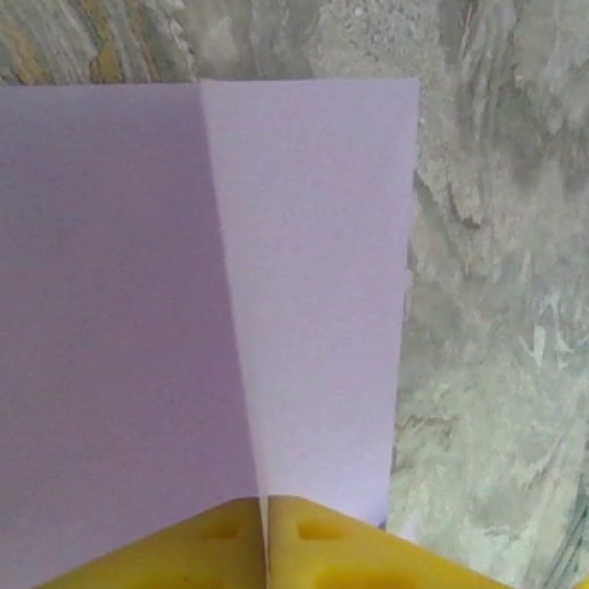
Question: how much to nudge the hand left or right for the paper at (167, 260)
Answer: 1.6 centimetres left, more or less.

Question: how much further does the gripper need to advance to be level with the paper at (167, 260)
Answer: 3.6 centimetres in the pointing direction.

